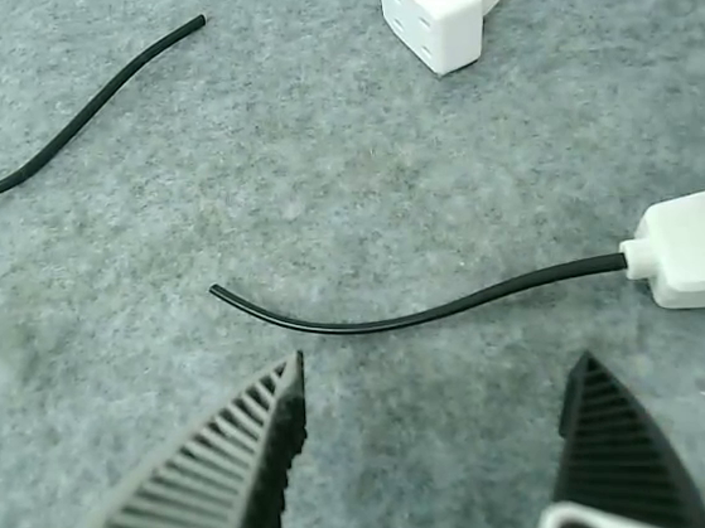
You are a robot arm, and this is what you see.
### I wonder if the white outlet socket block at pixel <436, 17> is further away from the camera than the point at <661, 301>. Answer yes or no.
yes

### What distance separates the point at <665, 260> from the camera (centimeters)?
about 15.3cm

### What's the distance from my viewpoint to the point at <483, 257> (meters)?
about 0.182m

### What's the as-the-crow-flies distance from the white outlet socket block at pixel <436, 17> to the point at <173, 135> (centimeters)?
about 11.4cm

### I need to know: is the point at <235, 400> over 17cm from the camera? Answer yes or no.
no

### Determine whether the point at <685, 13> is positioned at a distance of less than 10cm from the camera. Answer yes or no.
no

